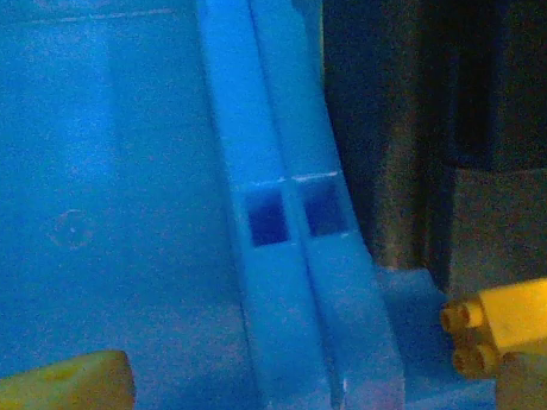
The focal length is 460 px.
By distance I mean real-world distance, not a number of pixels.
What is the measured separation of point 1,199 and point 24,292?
4.3 cm

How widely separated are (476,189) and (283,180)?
3.9 centimetres

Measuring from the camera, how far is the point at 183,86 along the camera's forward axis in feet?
0.740

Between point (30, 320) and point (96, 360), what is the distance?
11.6 centimetres

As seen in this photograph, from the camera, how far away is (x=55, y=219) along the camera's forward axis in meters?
0.198

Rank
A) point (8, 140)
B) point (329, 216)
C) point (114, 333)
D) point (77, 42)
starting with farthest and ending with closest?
point (77, 42)
point (8, 140)
point (114, 333)
point (329, 216)

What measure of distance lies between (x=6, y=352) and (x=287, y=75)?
152 millimetres

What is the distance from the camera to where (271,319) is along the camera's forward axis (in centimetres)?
8.4

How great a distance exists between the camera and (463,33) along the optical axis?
0.065m

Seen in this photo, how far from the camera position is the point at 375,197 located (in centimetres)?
7.7

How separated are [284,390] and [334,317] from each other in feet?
0.050

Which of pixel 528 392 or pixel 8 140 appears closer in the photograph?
pixel 528 392

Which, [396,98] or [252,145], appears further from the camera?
[252,145]

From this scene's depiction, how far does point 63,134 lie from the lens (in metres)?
0.213

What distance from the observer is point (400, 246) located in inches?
3.01

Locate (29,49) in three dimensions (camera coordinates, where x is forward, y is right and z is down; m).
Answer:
(0.228, -0.116, -0.074)

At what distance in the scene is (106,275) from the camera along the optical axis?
0.627 feet

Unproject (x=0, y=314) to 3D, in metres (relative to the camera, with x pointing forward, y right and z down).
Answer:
(0.183, -0.104, 0.042)

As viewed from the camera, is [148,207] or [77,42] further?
[77,42]

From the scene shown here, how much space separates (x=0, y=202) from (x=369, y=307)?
0.575 ft

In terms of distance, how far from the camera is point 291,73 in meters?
0.104

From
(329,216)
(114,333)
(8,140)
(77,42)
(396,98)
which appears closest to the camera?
(396,98)

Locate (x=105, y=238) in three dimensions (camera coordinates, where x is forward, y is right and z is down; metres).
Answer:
(0.197, -0.069, 0.014)
